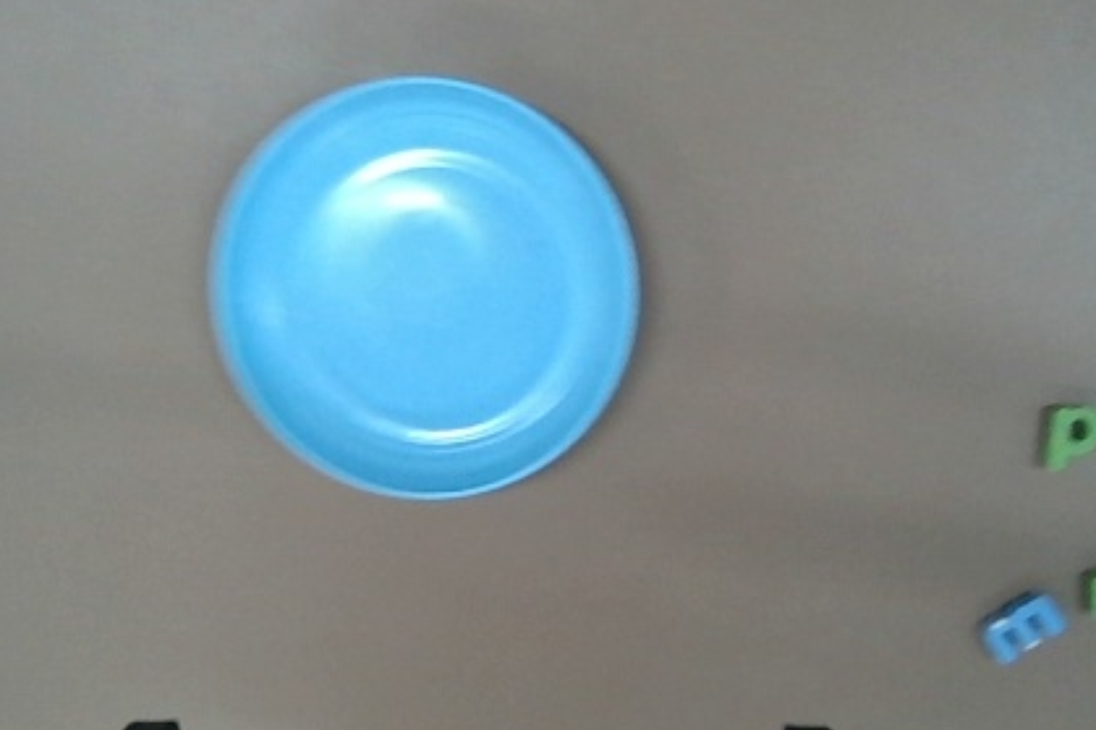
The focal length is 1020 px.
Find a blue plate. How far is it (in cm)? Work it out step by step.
Position in the image: (427, 281)
Endpoints: (210, 287), (639, 287)
Apparent size = 639 - 210 = 429 px
True size ~ 20.3 cm
Depth = focal length * true size / apparent size = 1020 * 20.3 / 429 = 48.3 cm
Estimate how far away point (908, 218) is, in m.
0.486
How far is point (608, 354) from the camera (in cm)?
48.5
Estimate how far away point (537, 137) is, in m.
0.468
